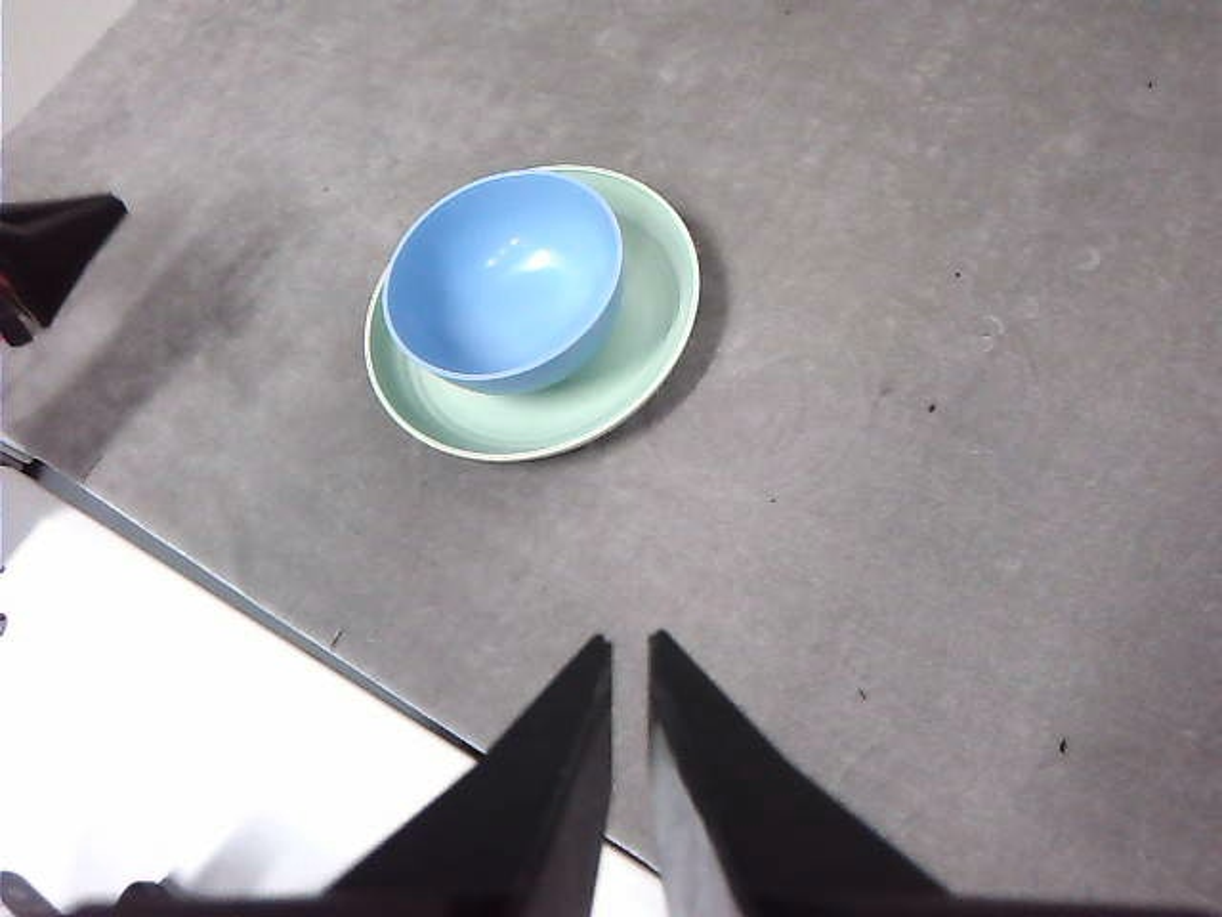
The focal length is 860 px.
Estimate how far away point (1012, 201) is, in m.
0.477
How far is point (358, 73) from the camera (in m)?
0.652
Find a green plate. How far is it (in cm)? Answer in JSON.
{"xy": [461, 421], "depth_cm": 49.7}
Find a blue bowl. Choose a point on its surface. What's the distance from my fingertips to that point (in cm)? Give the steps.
Where the fingertips would meet: pixel (633, 662), depth ≈ 12.3 cm
Blue bowl: pixel (503, 285), depth ≈ 51.5 cm
Forward = object depth - fingertip depth = 51.5 - 12.3 = 39.2 cm
Right of the fingertips ≈ -7.5 cm
Down from the fingertips ≈ -13.2 cm
Straight-line distance = √(forward² + right² + down²) = √(39.2² + (-7.5)² + (-13.2)²) = 42.0 cm
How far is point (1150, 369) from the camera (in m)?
0.420
